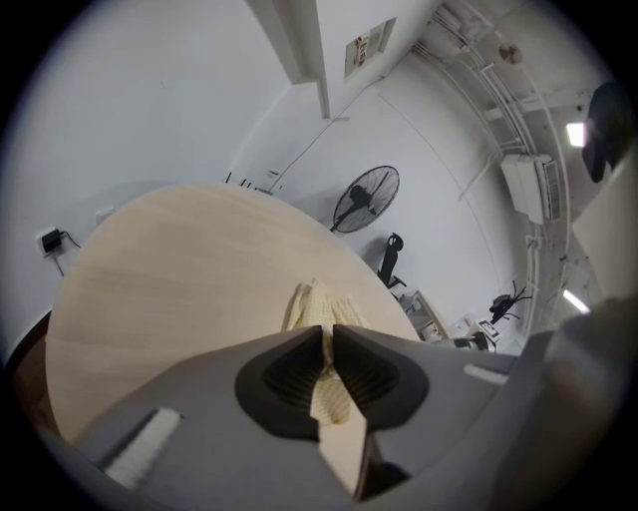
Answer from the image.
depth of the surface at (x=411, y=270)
1.96 m
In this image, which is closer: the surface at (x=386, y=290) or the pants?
pants not visible
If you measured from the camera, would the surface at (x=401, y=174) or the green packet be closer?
no green packet in view
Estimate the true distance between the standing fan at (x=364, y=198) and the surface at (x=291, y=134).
0.85 m
